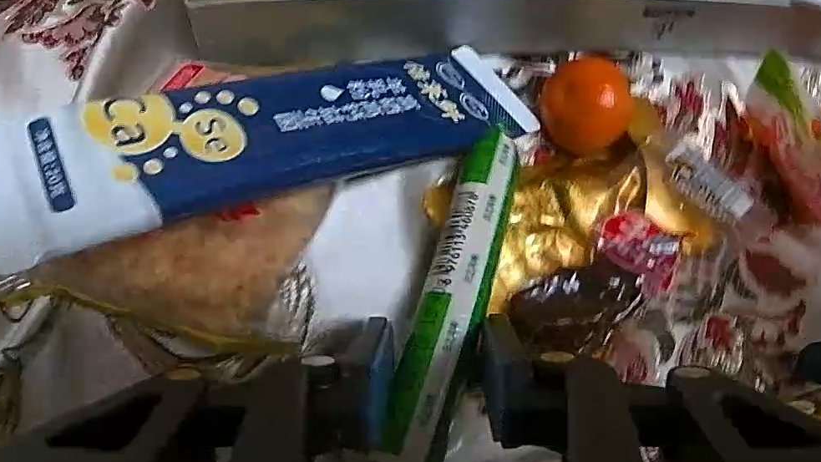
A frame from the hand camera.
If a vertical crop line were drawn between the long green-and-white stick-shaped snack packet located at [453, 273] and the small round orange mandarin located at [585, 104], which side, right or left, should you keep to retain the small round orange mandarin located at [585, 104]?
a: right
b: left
a
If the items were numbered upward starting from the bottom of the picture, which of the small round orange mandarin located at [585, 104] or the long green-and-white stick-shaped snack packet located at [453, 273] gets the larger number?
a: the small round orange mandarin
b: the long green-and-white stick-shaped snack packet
a
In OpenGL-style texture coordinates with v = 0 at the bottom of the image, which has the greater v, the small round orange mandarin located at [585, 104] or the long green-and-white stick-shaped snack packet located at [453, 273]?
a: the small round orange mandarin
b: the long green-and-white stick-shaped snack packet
a
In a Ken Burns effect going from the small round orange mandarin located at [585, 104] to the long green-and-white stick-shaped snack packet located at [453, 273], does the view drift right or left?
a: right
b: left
b
